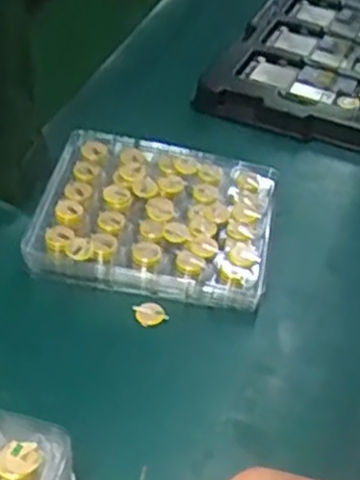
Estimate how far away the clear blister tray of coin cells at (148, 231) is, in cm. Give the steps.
Opposite edges: (39, 201), (268, 243)
Physical span ≈ 17.9 cm
Apparent span = √((268 − 39)² + (243 − 201)²) = 233 px
Focal length ≈ 690 px
Distance = focal length × physical span ÷ apparent span = 690 × 17.9 ÷ 233 = 53.0 cm
